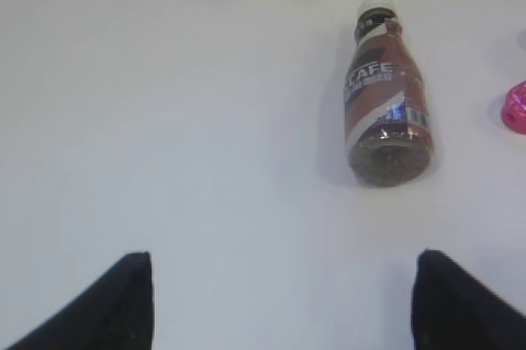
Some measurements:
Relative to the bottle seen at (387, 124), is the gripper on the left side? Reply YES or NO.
YES
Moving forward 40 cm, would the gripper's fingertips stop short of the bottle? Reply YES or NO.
NO
